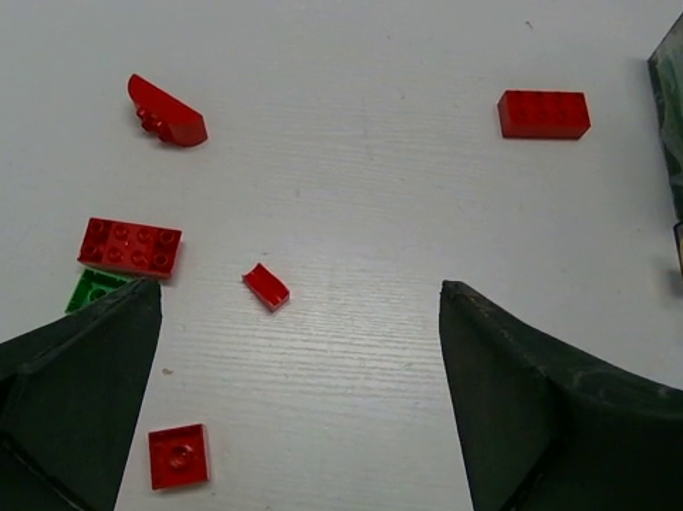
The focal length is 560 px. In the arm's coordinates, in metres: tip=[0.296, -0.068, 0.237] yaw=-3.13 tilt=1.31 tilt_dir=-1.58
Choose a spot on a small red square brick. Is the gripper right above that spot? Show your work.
Small red square brick: at (178, 450)
Spot straight below the gripper: (278, 402)
Offset right in the picture ≈ -0.058 m
Offset up in the picture ≈ -0.030 m
Picture right, in the arm's axes = (cos(yaw), sin(yaw)) = (cos(-3.13), sin(-3.13)) = (-1.000, -0.012)
Picture up, in the arm's axes = (-sin(yaw), cos(yaw)) = (0.012, -1.000)
Move = offset right × picture right + offset up × picture up = -0.058 × (-1.000, -0.012) + (-0.030) × (0.012, -1.000) = (0.058, 0.031) m
Goal = tip + move = (0.296, -0.068) + (0.058, 0.031) = (0.354, -0.037) m
Length of the move = √(0.058² + 0.031²) = 0.066 m
Lined up (within 0.02 m)? 0.066 ≥ 0.02, so no
